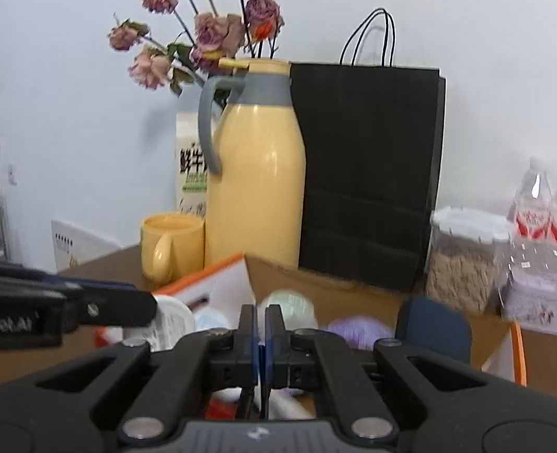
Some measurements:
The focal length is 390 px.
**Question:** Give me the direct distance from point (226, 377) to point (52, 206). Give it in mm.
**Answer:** 1416 millimeters

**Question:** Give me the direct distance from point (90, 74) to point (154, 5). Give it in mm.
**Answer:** 544 millimeters

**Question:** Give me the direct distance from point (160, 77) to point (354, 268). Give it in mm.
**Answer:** 442 millimeters

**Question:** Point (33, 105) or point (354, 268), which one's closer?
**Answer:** Point (354, 268)

